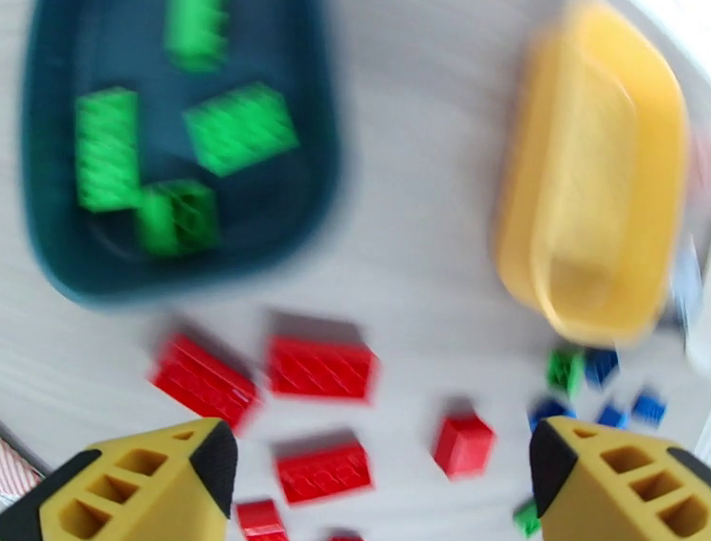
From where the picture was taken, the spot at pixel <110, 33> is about 18 centimetres away.
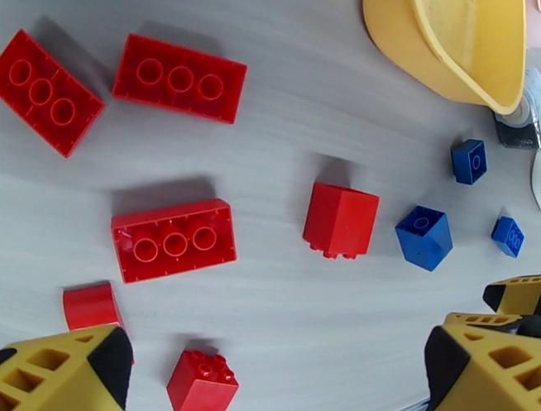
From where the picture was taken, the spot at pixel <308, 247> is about 24 centimetres away.
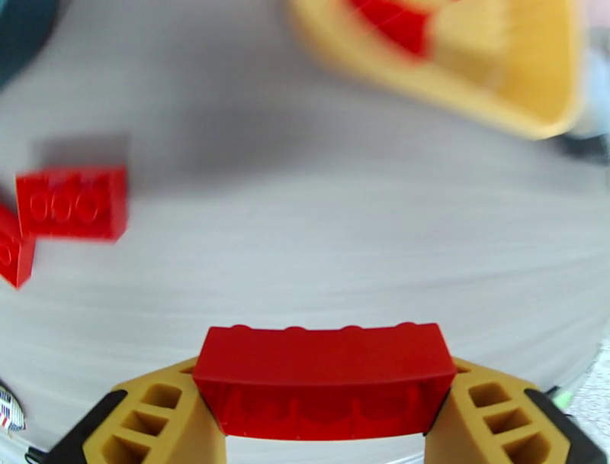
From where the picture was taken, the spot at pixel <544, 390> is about 36 centimetres away.
